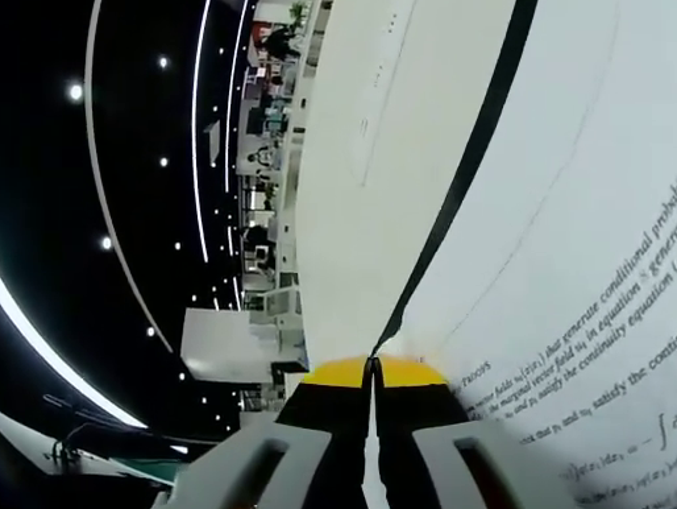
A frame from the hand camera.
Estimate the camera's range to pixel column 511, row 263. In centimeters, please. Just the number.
6.8
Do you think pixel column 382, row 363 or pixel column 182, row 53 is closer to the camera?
pixel column 382, row 363
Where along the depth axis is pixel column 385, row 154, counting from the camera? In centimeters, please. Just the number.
18.7
